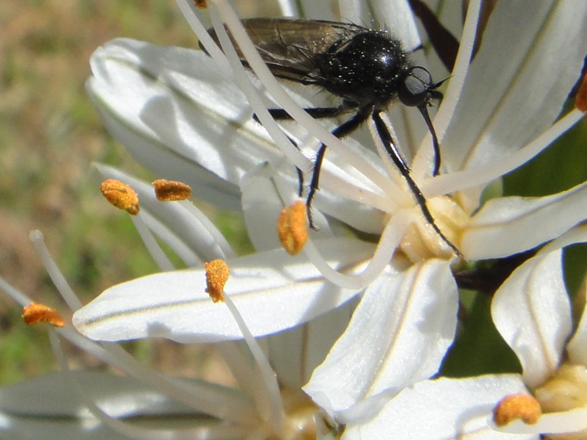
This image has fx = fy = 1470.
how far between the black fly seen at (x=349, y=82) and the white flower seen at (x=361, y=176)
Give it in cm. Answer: 0.4
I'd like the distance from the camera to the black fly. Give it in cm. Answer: 5.8
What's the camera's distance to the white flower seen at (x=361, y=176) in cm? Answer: 5.8
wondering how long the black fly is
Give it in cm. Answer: 1.2
